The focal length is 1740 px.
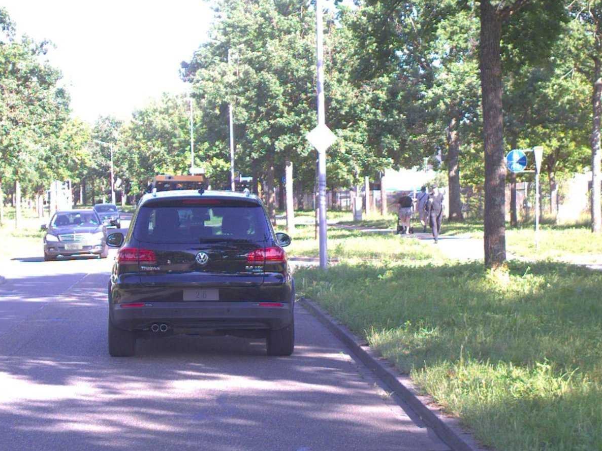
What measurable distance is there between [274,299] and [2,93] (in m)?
44.5

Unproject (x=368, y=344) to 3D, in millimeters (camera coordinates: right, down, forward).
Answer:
(700, 1234, 18216)

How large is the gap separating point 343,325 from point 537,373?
8529 millimetres

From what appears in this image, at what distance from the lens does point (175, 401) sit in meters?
13.5

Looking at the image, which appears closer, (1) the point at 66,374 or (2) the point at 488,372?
(2) the point at 488,372

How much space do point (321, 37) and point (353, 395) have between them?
43.2 metres

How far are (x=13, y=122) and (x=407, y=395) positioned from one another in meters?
48.1

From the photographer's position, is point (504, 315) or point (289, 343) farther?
point (504, 315)

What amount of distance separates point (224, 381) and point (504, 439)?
525 centimetres

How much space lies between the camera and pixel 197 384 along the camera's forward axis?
48.5 feet

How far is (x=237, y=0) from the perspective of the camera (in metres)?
66.0

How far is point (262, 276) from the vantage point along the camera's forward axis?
16185mm

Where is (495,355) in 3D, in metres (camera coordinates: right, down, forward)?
(1.65, 1.10, 14.85)

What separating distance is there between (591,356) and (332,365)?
3.19 m

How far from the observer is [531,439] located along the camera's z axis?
389 inches

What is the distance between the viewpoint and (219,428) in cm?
1176

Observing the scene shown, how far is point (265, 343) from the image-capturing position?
16.7 metres

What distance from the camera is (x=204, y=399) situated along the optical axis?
45.0 ft

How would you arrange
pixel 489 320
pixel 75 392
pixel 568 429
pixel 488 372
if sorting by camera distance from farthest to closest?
pixel 489 320, pixel 75 392, pixel 488 372, pixel 568 429

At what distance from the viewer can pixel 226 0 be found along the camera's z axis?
218ft

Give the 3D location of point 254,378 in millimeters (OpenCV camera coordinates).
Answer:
(-407, 1343, 15378)

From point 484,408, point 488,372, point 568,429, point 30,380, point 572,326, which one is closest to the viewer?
point 568,429

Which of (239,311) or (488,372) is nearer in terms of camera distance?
(488,372)
